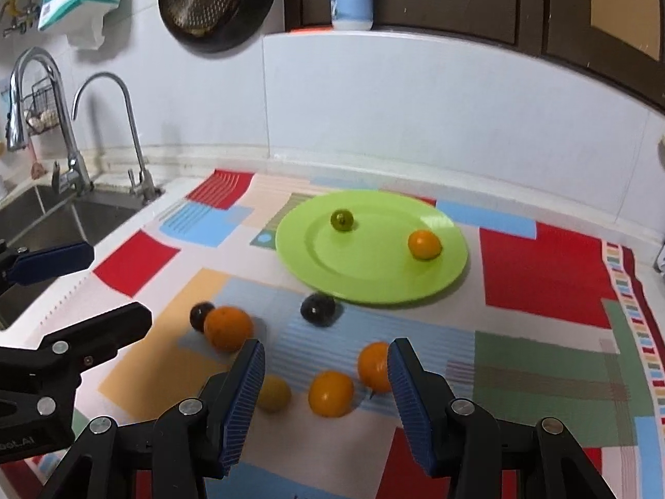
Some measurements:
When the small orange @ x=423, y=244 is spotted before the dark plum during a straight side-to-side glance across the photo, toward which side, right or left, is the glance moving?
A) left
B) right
A
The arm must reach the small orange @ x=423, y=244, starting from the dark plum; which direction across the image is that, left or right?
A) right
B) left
A
